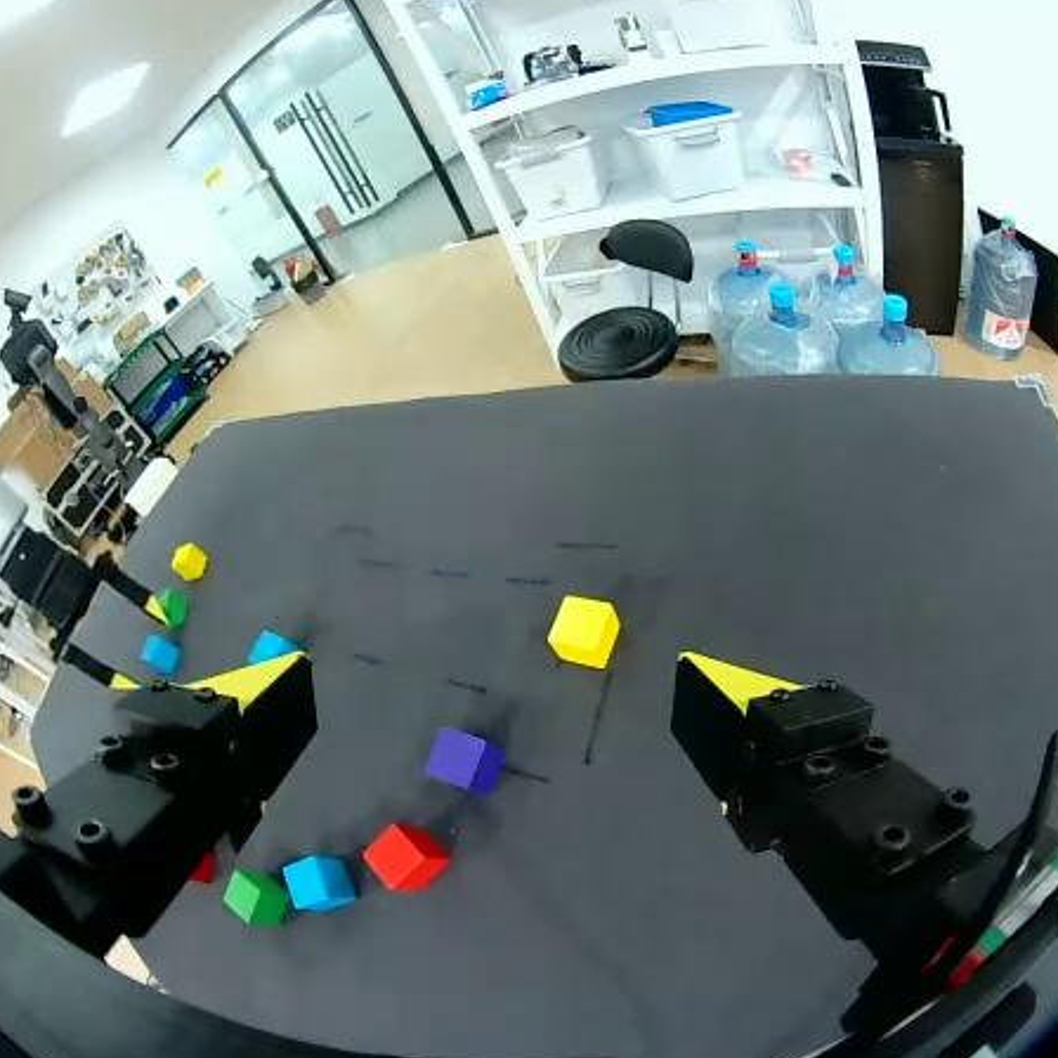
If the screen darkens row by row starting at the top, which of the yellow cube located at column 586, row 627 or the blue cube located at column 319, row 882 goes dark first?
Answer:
The yellow cube
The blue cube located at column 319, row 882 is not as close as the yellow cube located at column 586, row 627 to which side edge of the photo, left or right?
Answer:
Right
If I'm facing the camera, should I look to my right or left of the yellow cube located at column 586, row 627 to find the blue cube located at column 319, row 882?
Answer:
Right
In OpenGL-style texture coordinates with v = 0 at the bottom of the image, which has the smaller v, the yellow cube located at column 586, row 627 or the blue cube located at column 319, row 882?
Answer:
The blue cube
